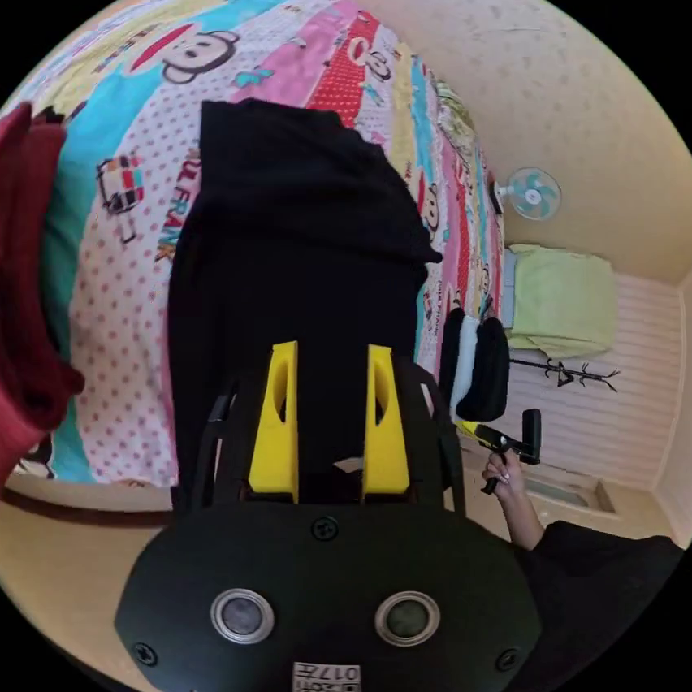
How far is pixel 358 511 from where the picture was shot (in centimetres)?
5.0

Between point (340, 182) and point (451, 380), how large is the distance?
609mm

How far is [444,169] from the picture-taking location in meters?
0.622

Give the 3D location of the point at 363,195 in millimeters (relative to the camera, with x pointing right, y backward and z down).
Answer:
(29, -308, -231)

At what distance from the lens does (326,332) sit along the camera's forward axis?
0.305 m

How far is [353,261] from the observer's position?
324mm

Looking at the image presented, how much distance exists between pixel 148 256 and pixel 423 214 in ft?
1.904

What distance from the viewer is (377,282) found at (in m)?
0.358

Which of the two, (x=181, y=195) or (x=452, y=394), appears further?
(x=452, y=394)

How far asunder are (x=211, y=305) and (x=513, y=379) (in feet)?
9.676

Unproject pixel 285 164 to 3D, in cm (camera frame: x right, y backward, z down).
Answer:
(-7.4, -23.0, -23.1)

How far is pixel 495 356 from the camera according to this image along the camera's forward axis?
23.91 inches

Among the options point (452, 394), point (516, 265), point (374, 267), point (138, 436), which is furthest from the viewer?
point (516, 265)

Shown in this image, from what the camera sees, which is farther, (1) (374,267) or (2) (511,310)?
(2) (511,310)

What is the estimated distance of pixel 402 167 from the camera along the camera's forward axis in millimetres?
432

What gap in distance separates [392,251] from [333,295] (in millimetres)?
142

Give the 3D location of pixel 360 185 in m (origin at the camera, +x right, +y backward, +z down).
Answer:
(0.024, -0.295, -0.240)

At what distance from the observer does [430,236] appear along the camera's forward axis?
560mm

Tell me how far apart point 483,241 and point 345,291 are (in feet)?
3.241

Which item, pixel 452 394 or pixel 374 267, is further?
pixel 452 394

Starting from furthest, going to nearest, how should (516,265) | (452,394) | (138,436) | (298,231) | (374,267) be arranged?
1. (516,265)
2. (452,394)
3. (374,267)
4. (298,231)
5. (138,436)

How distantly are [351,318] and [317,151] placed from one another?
9.94 inches

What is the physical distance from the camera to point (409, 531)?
45 mm
